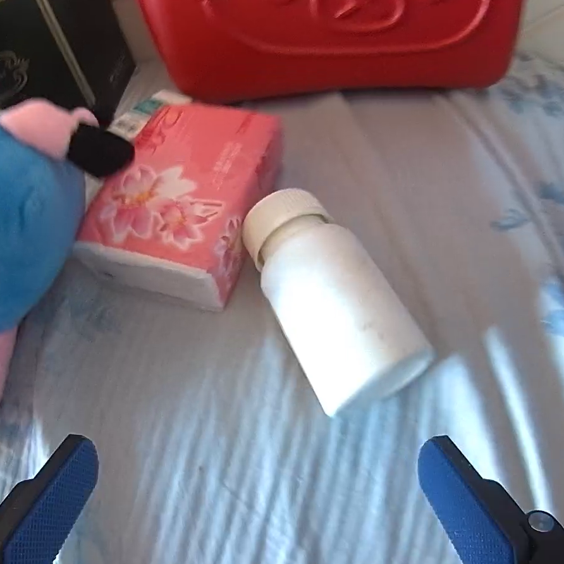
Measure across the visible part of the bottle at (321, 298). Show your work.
Actual size ≈ 5.1 cm
Endpoints: (277, 322), (379, 268)
Size in pixels = sqrt((379 - 277)^2 + (322 - 268)^2) = 115 px
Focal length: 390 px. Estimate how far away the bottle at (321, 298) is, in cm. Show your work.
Depth = focal length * actual size / size in pixels = 390 * 5.1 / 115 = 17.3 cm
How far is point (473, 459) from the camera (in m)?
0.154
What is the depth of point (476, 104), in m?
0.254
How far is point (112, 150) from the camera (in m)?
0.167
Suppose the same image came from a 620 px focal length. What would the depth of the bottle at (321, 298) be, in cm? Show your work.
Depth = focal length * actual size / size in pixels = 620 * 5.1 / 115 = 27.5 cm
